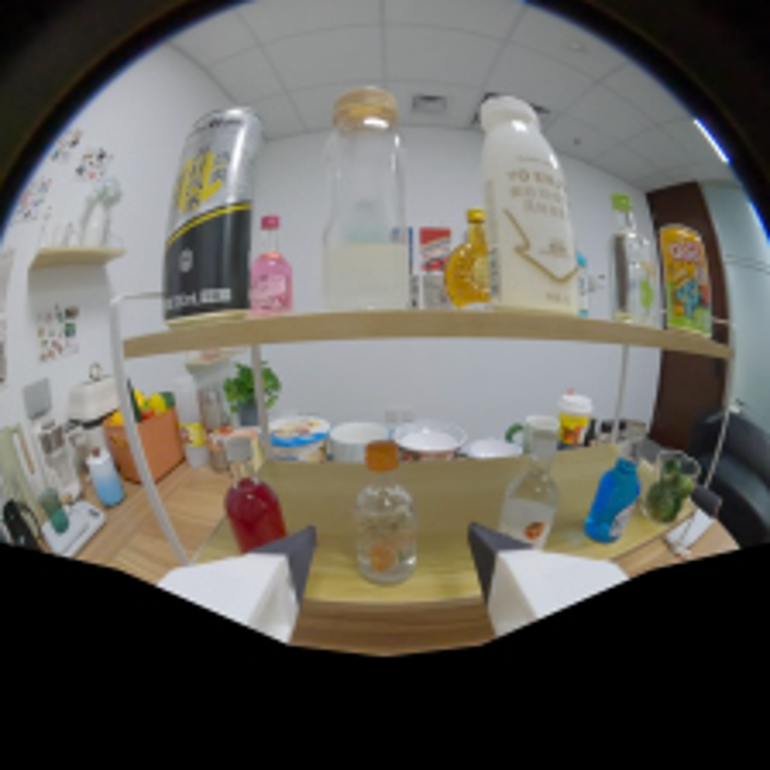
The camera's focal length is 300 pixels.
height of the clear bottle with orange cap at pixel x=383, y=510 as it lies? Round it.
0.09 metres.

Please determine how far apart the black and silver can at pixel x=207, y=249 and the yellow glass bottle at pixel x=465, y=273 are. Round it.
0.19 metres.

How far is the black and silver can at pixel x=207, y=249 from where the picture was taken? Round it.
0.12 metres.

